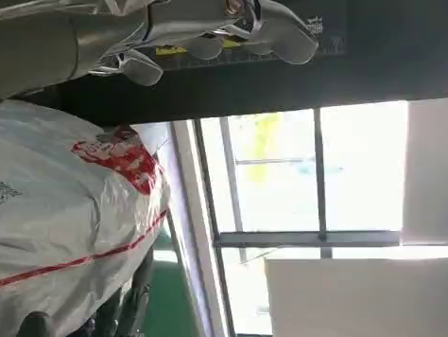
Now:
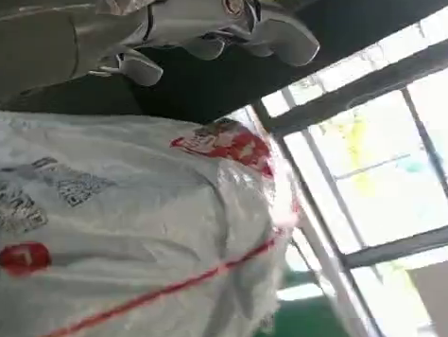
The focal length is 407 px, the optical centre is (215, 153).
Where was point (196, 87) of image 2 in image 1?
[115, 97]
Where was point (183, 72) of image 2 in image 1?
[108, 81]
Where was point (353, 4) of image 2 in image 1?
[254, 84]
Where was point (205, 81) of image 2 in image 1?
[124, 95]
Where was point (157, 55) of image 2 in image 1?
hidden
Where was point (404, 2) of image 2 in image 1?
[290, 98]
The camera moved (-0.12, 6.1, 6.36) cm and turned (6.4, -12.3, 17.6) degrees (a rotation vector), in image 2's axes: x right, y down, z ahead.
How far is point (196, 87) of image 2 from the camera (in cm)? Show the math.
Match in image 1: (115, 97)
Lens distortion: small
Corrected for the turn = (115, 97) rotated by (-6.4, 12.3, -17.6) degrees = (199, 162)
Disparity in y = 162 - 87 = 75 px
Pixels from centre = 162 - 153 = 9 px
Depth = (focal length × move down - pixels from centre × move ahead) / disparity = (407 × 6.1 - 9 × 6.36) / 75 = (2482.7 - 57.24) / 75 = 2425.46 / 75 = 32.3 cm
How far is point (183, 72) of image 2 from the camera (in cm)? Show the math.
Match in image 1: (108, 81)
Lens distortion: small
Corrected for the turn = (108, 81) rotated by (-6.4, 12.3, -17.6) degrees = (188, 149)
Disparity in y = 149 - 72 = 77 px
Pixels from centre = 149 - 153 = -4 px
Depth = (focal length × move down - pixels from centre × move ahead) / disparity = (407 × 6.1 - (-4) × 6.36) / 77 = (2482.7 - (-25.44)) / 77 = 2508.14 / 77 = 32.6 cm
